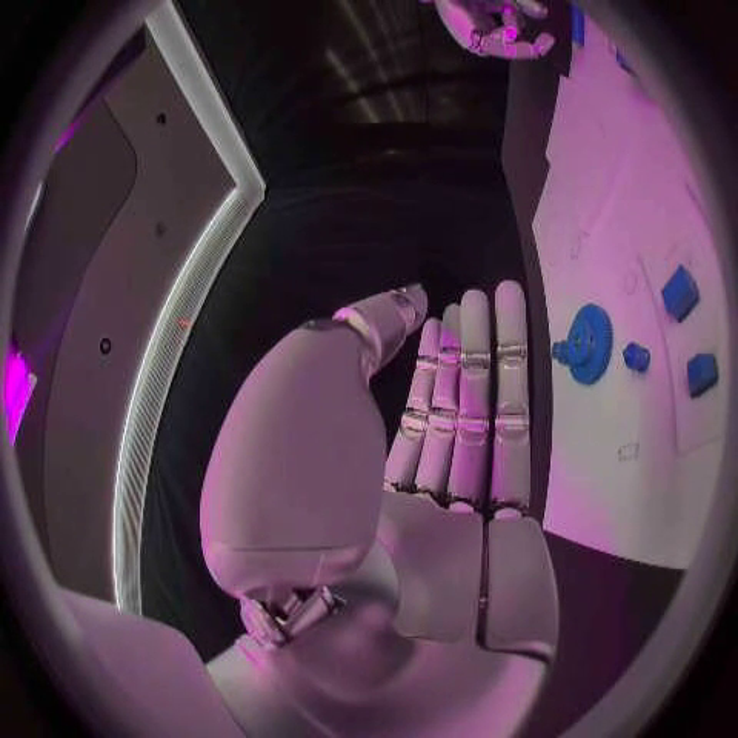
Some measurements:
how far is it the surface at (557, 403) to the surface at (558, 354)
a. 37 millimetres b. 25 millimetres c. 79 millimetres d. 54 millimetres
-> d
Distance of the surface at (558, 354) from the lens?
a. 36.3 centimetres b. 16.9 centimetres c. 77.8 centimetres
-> b
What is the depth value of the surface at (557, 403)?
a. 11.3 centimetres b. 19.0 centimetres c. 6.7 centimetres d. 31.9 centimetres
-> b
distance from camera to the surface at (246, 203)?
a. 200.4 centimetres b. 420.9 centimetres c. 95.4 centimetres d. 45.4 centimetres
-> c
